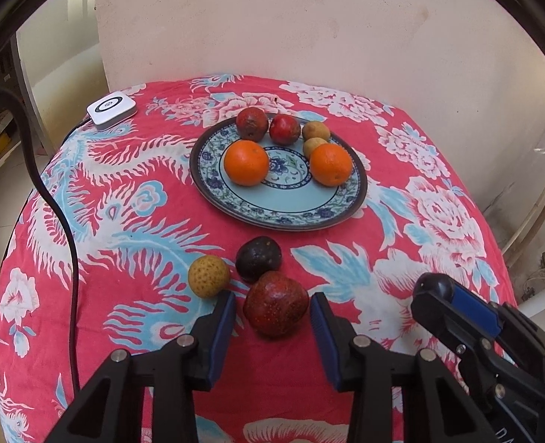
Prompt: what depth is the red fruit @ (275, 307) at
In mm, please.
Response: Approx. 99 mm.

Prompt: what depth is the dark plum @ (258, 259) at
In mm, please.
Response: Approx. 121 mm.

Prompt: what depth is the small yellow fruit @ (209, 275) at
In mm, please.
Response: Approx. 111 mm.

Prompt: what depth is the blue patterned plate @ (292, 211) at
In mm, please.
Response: Approx. 164 mm.

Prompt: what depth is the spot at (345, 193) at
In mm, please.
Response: Approx. 179 mm.

